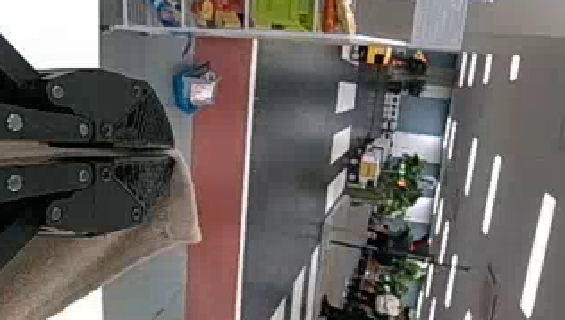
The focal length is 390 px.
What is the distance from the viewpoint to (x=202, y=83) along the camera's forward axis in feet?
7.333

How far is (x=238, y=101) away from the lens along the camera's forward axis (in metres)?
3.051

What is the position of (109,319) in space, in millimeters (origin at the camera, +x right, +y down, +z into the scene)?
(-860, 795, 1989)

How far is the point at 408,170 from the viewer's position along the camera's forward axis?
10.037m

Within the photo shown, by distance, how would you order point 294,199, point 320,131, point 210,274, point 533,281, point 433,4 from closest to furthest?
point 433,4 < point 210,274 < point 533,281 < point 294,199 < point 320,131

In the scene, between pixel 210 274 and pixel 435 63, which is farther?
pixel 435 63

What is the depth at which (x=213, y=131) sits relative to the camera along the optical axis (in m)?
2.727

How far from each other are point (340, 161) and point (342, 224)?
1.528 metres

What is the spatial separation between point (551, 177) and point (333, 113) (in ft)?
11.653

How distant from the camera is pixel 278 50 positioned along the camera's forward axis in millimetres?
3690

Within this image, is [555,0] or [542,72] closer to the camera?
[555,0]

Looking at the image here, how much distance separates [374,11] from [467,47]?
2.411 ft

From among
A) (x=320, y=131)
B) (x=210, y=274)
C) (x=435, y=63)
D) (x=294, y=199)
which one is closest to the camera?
(x=210, y=274)

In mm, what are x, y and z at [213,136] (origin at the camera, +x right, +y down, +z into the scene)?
(-478, -164, 2739)

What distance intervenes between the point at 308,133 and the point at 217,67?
2.722 m

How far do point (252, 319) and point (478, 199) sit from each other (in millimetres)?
5049

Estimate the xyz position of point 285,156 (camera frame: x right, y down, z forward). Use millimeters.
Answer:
(35, -43, 4402)

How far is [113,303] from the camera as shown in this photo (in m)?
2.001

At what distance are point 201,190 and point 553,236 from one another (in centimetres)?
320.9

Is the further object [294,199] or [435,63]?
[435,63]

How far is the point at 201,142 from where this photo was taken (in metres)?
2.591

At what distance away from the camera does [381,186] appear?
9.431 m

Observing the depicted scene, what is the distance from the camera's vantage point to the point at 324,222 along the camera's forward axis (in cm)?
707.1
